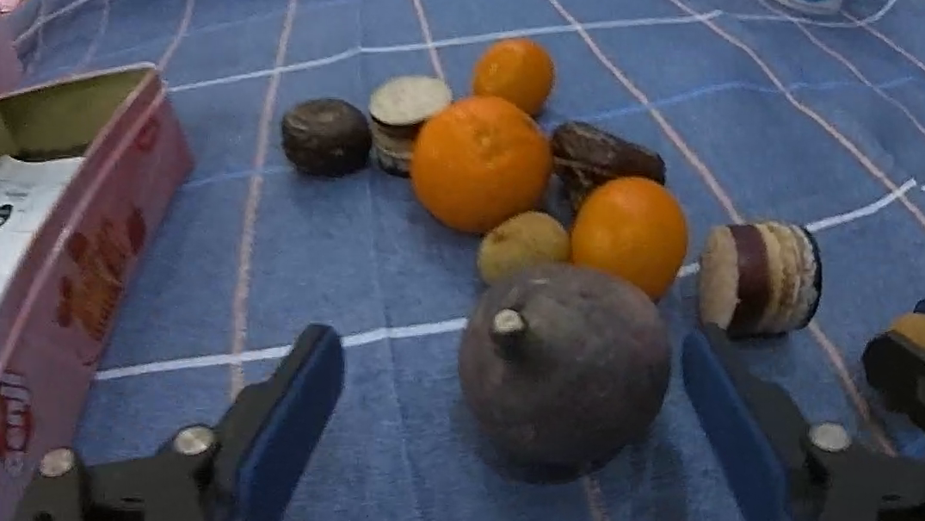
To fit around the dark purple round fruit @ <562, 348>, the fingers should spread 4.6 centimetres.
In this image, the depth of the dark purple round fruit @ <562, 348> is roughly 10.0 centimetres.
